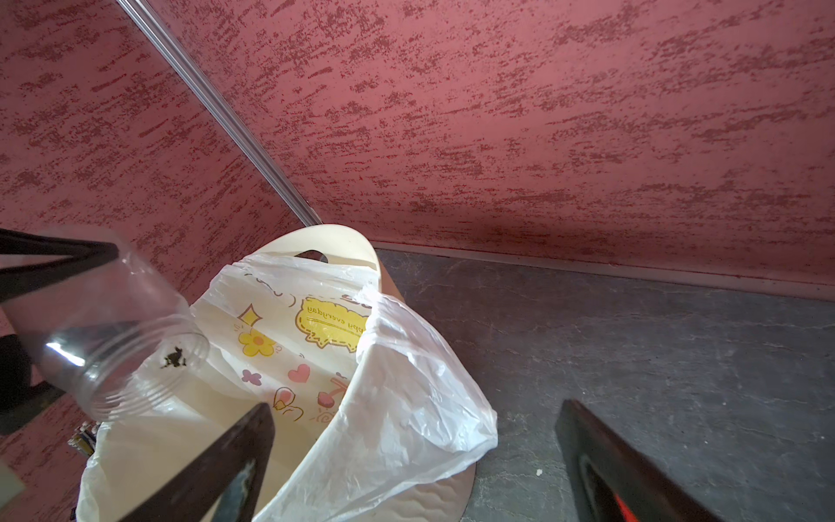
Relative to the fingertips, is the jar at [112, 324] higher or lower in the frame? Higher.
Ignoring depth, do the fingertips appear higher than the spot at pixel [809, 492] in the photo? Yes.
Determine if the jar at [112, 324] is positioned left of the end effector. Yes.
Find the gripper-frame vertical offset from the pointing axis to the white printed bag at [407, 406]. Down 7.5 cm.
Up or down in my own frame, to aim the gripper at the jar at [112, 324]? Down.
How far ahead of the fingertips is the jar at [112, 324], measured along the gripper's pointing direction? 7.0 cm.
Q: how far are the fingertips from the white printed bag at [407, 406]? 9.8 cm.
